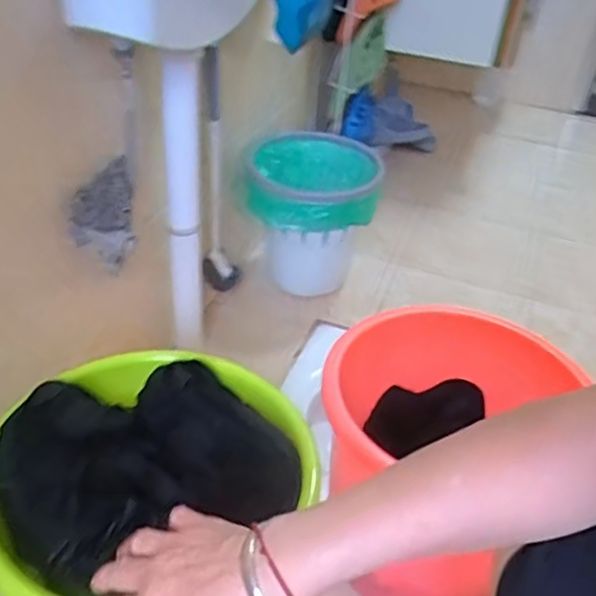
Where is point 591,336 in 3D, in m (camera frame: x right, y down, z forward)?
(0.625, 0.082, 1.356)

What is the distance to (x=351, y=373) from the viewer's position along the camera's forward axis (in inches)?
35.58

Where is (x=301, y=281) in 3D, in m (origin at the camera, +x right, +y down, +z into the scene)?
(0.007, -0.033, 1.278)

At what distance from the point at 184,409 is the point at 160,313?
1.418ft

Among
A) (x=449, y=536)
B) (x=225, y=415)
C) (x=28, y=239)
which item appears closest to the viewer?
(x=449, y=536)

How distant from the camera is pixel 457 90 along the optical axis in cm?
212.6

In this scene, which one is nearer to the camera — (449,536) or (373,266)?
(449,536)

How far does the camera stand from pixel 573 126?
8.377 ft

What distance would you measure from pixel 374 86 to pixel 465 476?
143.1 centimetres

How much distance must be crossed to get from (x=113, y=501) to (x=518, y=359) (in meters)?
0.545

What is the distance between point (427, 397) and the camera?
34.74 inches

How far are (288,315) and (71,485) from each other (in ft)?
2.540

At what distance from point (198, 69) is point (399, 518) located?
2.226 ft

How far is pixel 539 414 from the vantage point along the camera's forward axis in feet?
1.162

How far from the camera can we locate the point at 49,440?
56.6 centimetres

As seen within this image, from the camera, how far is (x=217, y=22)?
2.816 ft

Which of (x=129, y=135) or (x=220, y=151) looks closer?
(x=129, y=135)

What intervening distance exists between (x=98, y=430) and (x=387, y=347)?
40.9cm

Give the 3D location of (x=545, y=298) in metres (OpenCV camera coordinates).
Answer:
(0.530, 0.001, 1.366)

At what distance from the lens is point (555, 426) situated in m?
0.344

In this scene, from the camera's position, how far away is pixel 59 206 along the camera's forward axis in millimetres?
771

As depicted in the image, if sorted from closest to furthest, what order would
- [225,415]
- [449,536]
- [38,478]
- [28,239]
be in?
[449,536] < [38,478] < [225,415] < [28,239]
